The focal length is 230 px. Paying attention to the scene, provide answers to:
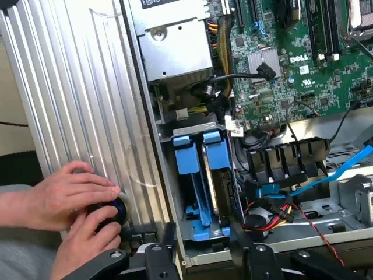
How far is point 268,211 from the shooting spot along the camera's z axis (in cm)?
30.2

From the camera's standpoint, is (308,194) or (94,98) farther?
(94,98)

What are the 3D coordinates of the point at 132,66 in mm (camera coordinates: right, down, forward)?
(-91, -131, 391)

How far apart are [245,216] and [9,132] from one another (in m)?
1.56

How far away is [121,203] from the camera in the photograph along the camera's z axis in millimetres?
398

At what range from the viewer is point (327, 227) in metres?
0.25

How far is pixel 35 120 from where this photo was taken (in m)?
0.42

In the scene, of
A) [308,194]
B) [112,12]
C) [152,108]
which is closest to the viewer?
[152,108]

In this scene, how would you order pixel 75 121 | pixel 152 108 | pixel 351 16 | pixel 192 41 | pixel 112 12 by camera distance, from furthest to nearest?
pixel 75 121 > pixel 112 12 > pixel 351 16 > pixel 152 108 > pixel 192 41

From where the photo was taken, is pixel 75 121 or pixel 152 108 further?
pixel 75 121

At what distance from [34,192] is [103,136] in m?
0.14

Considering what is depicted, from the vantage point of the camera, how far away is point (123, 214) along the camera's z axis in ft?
1.30

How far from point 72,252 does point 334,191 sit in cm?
36.9

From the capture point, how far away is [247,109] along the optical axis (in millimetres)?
360

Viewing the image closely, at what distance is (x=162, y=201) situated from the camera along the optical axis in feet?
1.37

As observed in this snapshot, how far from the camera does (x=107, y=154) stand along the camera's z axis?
41.4 centimetres

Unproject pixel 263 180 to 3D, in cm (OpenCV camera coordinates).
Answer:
(9.9, 4.8, 29.5)

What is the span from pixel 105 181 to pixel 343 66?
0.42 m

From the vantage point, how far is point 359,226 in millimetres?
244

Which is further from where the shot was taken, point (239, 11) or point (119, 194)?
point (119, 194)

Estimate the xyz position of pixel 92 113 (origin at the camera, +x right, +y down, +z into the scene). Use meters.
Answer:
(-0.167, -0.052, 0.408)

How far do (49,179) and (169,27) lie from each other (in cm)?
31.5

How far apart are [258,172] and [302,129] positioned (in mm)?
140
